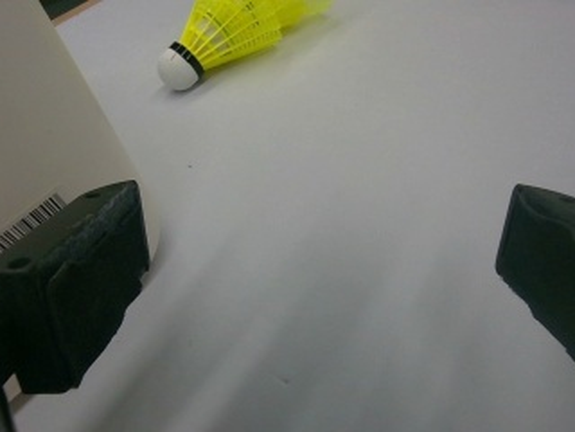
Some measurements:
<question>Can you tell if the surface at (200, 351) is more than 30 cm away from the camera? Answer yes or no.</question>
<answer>No</answer>
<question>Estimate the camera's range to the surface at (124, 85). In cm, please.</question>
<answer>28.7 cm</answer>
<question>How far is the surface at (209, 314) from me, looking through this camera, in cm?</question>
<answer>14.8 cm</answer>
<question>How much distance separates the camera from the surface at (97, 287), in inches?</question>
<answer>3.0 in</answer>
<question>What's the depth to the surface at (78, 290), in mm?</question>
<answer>71 mm</answer>
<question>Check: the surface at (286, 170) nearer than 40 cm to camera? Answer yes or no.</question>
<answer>Yes</answer>
